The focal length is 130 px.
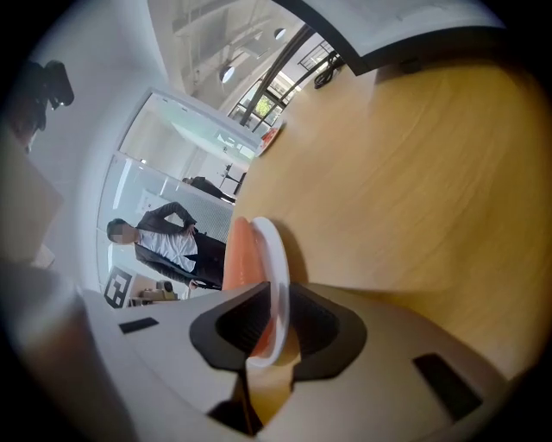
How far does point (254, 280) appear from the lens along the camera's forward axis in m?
0.122

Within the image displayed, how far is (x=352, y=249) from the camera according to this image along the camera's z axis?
0.266 ft

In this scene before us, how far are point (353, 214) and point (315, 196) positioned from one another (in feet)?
0.164

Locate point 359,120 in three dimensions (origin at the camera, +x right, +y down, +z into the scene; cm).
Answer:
(9.0, -11.2, 11.4)

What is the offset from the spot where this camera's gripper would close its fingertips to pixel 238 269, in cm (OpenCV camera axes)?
(-3.6, 0.0, 2.3)

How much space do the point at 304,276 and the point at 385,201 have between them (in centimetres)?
8.5

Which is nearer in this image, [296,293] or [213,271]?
[296,293]

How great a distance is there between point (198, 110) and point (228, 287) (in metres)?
2.018

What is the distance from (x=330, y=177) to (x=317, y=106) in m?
0.213

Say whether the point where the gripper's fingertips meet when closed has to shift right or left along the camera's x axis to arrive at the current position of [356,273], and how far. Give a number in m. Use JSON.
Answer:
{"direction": "right", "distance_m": 0.056}

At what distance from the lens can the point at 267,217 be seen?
20.4 centimetres

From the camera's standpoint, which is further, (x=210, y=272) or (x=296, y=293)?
(x=210, y=272)

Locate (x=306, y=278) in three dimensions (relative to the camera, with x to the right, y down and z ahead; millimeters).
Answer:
(22, 49, 102)

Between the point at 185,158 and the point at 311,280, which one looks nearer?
the point at 311,280

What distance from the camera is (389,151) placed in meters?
0.078

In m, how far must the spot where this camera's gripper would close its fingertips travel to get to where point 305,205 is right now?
0.083

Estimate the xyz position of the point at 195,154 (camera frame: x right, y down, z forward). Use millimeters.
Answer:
(-2471, -1911, 3232)

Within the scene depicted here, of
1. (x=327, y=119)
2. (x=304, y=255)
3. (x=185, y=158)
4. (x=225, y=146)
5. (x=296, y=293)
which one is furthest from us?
(x=185, y=158)

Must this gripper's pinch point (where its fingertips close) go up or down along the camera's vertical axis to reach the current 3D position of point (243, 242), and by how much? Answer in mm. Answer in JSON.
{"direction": "up", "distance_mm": 26}

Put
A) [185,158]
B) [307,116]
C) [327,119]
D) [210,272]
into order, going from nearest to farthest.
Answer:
[327,119] < [307,116] < [210,272] < [185,158]

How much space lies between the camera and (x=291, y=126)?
0.938ft

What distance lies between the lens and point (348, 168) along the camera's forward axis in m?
0.109

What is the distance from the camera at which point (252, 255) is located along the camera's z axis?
140 mm

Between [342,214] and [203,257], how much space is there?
3.794 feet

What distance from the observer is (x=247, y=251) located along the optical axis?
0.141 metres

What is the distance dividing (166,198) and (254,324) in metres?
2.018

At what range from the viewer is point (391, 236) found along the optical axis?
0.208 ft
